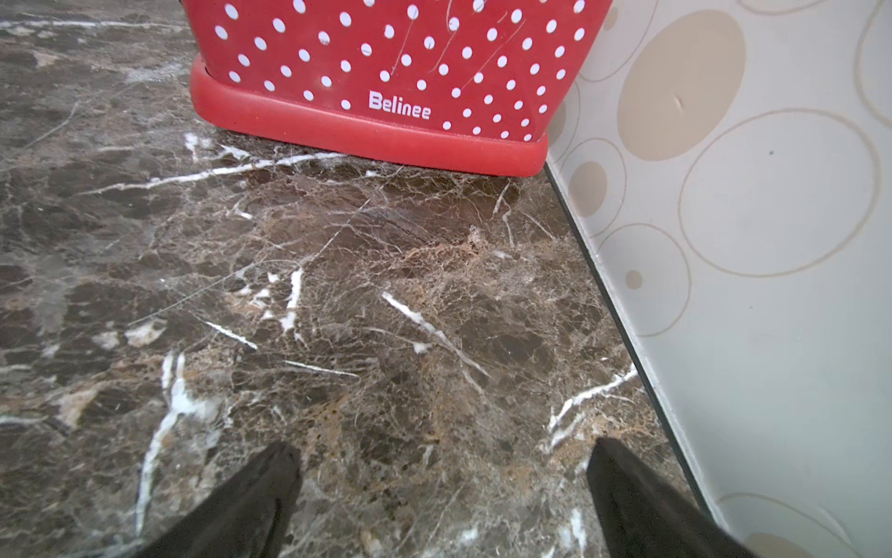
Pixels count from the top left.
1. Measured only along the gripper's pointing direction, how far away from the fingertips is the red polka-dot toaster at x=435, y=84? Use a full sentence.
Looking down the gripper's axis, the fingertips are behind the red polka-dot toaster at x=435, y=84 by 177 millimeters.
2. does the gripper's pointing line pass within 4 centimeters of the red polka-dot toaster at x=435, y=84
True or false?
false
